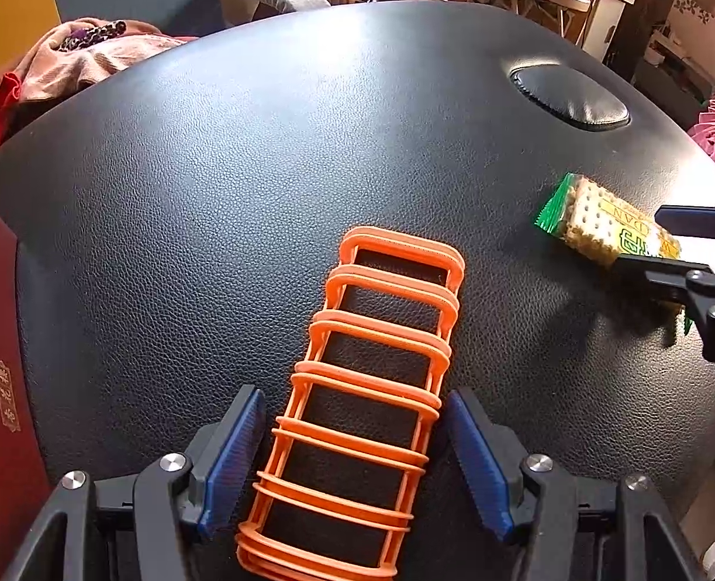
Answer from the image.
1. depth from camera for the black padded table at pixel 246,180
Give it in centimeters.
18.1
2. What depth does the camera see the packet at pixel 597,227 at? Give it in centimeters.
14.8
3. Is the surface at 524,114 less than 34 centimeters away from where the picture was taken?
yes
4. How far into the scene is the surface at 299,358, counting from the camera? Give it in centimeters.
13.5
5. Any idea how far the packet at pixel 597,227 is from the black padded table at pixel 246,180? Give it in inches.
7.2
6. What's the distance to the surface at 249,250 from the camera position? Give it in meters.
0.159
